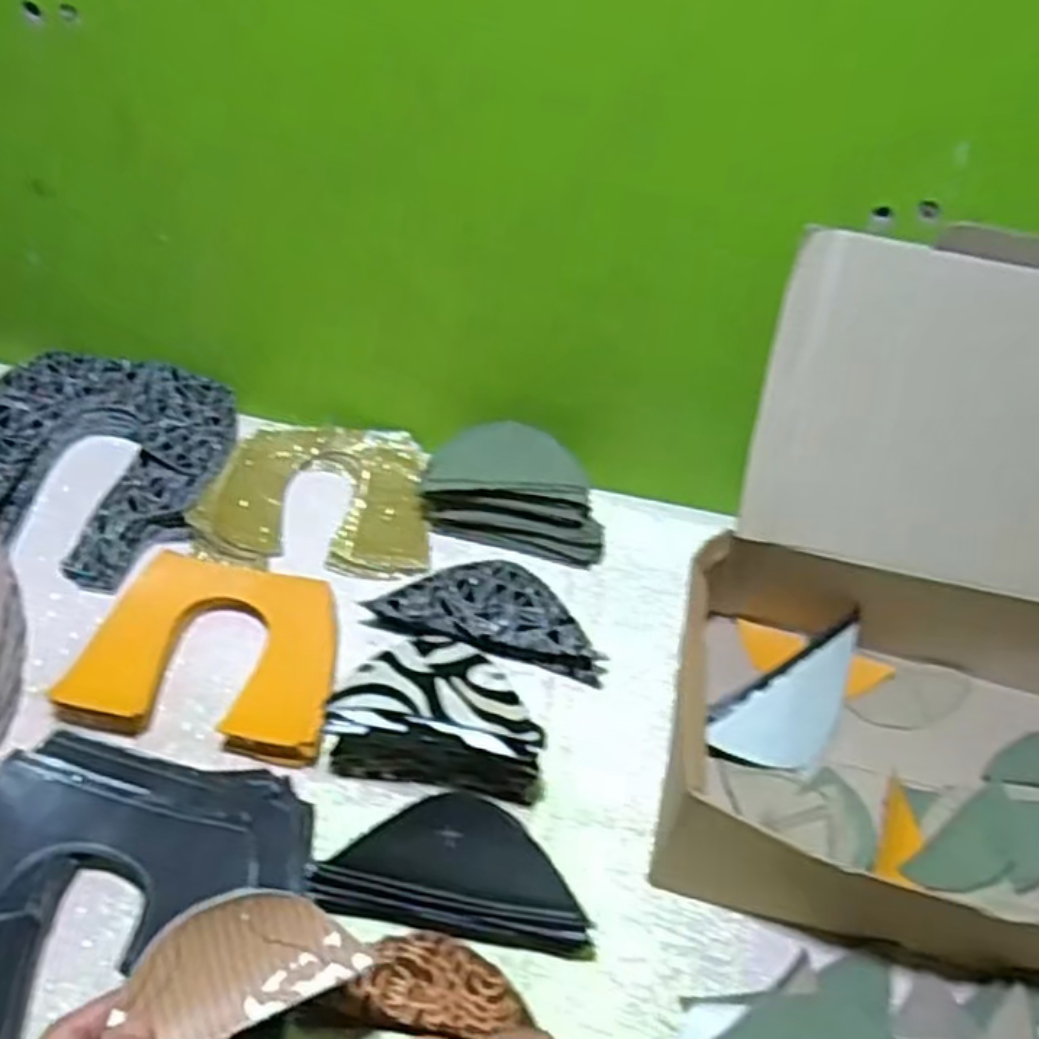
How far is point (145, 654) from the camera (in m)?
0.60
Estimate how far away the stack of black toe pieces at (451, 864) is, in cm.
53.9
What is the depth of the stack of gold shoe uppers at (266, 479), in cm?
71.5
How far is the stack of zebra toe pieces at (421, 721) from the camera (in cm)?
57.0
